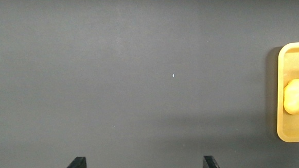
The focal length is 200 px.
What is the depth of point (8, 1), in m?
0.522
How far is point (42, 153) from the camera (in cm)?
57.6
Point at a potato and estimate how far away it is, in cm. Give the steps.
Location: (298, 97)
Edge pixels: (298, 79), (298, 114)
Size in the image = 114 - 79 = 35 px
Physical size ≈ 9.0 cm
Depth = focal length * physical size / size in the image = 200 * 9.0 / 35 = 51.4 cm
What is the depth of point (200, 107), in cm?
55.4
